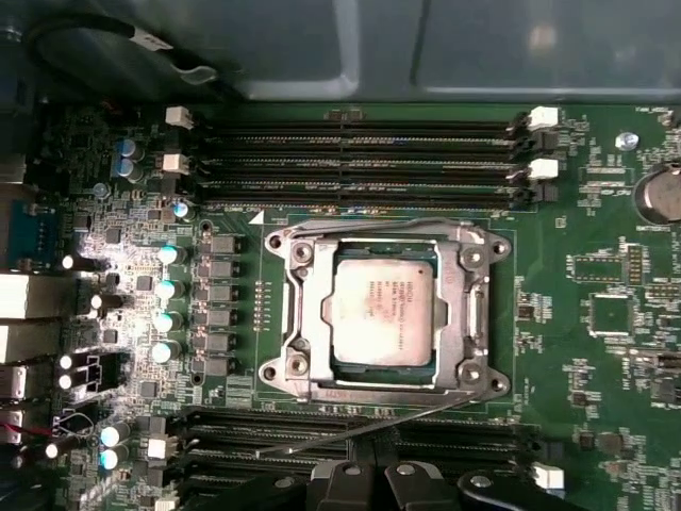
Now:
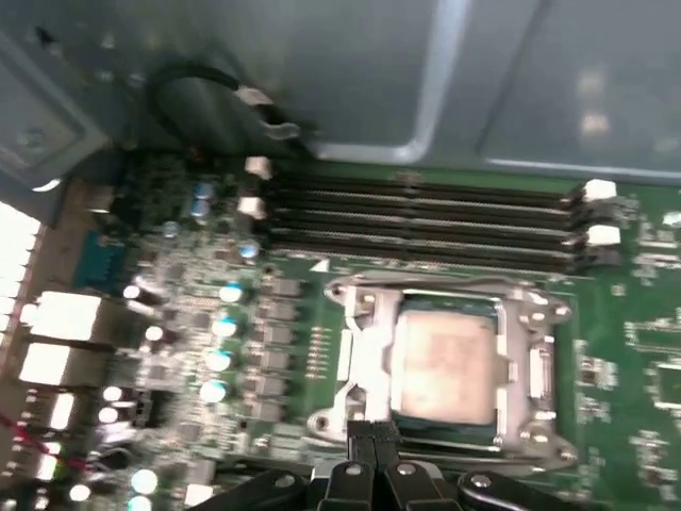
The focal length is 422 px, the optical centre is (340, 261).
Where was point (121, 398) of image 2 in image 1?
[74, 366]
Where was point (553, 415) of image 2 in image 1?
[488, 351]
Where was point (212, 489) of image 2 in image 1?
[169, 440]
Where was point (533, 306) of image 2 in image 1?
[471, 246]
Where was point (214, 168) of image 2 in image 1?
[137, 119]
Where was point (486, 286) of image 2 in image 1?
[426, 229]
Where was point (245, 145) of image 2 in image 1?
[167, 90]
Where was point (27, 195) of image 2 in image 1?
out of view
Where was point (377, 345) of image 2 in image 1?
[316, 297]
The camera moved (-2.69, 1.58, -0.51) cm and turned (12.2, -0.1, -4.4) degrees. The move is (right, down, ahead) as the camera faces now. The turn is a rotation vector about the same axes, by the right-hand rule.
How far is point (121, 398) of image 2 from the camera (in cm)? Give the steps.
Same point in image 1: (74, 366)
Lens distortion: small
With the camera's turn undone = (74, 366) rotated by (-12.2, 0.1, 4.4) degrees = (44, 445)
Parallax in x = 44 - 121 = -77 px
Pixels from centre = 44 - 340 = -296 px
Depth = (focal length * move right - pixels from centre * move ahead) / parallax = (422 * (-2.69) - (-296) * (-0.51)) / (-77) = (-1135.18 - 150.96) / (-77) = -1286.14 / (-77) = 16.7 cm
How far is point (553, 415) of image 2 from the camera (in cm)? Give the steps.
Same point in image 1: (488, 351)
Lens distortion: small
With the camera's turn undone = (488, 351) rotated by (-12.2, 0.1, 4.4) degrees = (489, 463)
Parallax in x = 489 - 553 = -64 px
Pixels from centre = 489 - 340 = 149 px
Depth = (focal length * move right - pixels from centre * move ahead) / parallax = (422 * (-2.69) - 149 * (-0.51)) / (-64) = (-1135.18 - (-75.99)) / (-64) = -1059.19 / (-64) = 16.5 cm
